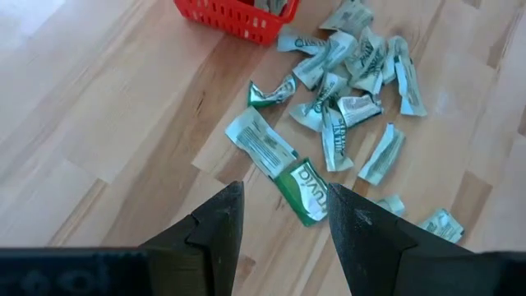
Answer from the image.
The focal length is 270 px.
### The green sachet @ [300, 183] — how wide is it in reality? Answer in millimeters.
35 millimeters

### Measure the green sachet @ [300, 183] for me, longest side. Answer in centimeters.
5.1 centimeters

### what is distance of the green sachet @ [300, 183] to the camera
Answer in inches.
9.0 inches

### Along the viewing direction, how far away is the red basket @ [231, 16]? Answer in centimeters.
22.3 centimeters

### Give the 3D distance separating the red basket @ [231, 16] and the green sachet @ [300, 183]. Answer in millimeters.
153 millimeters

